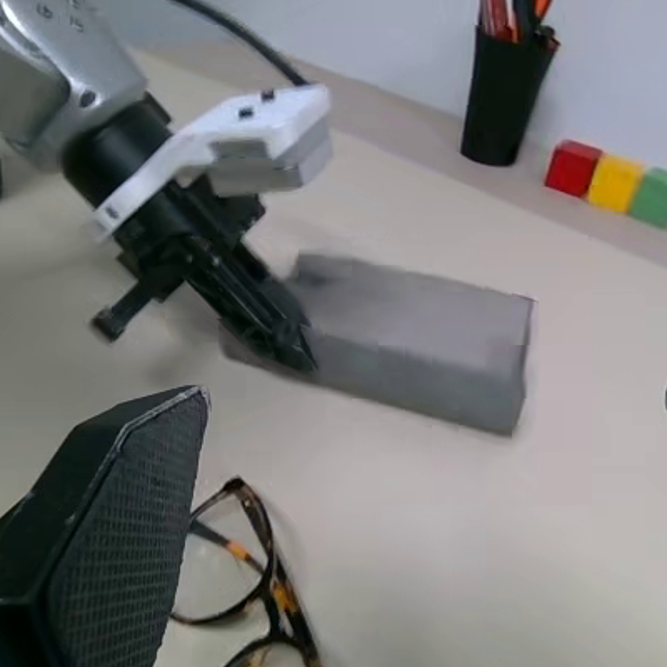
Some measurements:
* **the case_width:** 10.9 cm
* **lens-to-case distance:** 31.3 cm
